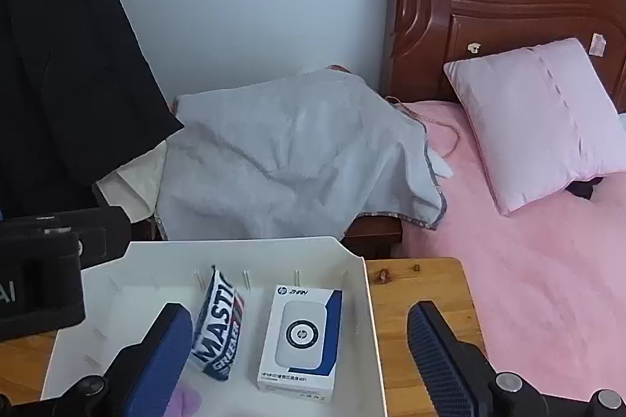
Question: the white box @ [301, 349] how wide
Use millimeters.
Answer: 73mm

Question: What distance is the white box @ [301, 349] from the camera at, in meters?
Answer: 0.352m

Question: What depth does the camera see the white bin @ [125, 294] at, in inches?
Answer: 16.4in

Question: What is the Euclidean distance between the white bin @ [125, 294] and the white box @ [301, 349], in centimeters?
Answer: 22.9cm

